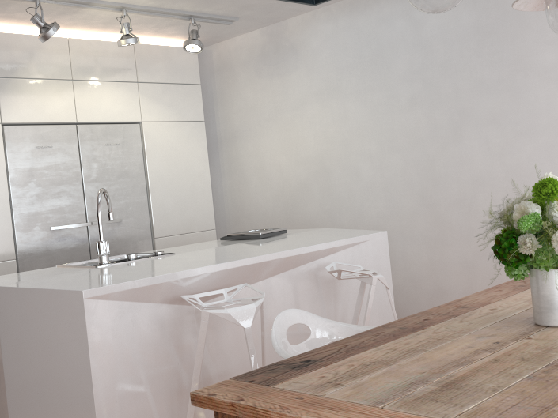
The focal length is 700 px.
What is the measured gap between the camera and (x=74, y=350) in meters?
2.92

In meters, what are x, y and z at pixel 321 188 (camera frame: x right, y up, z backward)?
(0.33, 0.16, -5.38)

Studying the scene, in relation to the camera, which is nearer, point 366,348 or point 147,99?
point 366,348

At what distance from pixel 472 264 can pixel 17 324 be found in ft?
9.26

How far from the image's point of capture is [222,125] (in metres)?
6.10

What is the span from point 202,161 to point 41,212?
59.1 inches

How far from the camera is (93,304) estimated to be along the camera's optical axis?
9.57ft

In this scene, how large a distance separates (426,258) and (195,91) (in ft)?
7.80

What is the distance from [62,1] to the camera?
13.9 ft

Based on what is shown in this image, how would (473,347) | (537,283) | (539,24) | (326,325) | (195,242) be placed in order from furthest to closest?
(195,242), (539,24), (326,325), (537,283), (473,347)

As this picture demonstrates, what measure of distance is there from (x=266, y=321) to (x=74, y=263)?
1.12 m

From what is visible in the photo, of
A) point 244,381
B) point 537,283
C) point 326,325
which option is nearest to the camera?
point 244,381

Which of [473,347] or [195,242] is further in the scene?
[195,242]

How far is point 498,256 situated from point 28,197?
3.57 meters

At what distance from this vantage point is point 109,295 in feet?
9.75

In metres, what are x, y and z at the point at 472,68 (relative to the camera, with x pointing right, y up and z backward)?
(1.21, 0.88, -4.42)

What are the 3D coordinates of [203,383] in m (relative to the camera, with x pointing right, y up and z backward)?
(-0.37, -0.86, -3.44)

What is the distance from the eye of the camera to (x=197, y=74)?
19.2ft

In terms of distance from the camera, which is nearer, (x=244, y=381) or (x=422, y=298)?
(x=244, y=381)

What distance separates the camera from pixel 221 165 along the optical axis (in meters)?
6.17

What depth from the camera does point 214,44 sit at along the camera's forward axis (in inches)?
239

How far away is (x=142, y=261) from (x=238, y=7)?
2.18 m

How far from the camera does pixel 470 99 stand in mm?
4454
